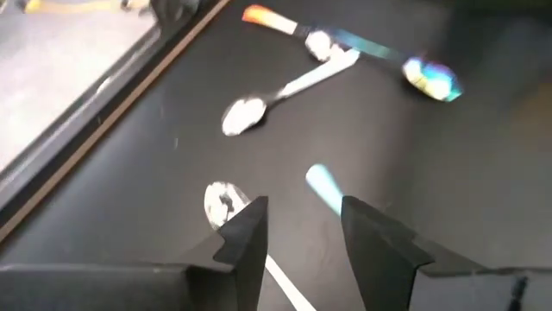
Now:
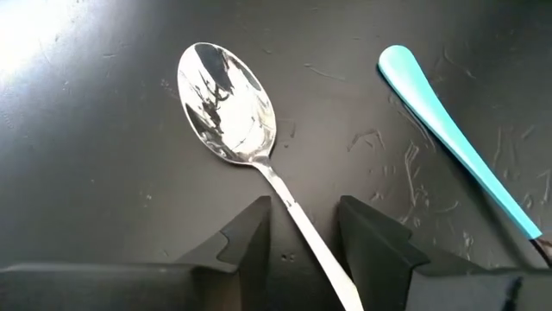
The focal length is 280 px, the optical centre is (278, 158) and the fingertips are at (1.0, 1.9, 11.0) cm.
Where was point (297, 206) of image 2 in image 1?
[279, 271]
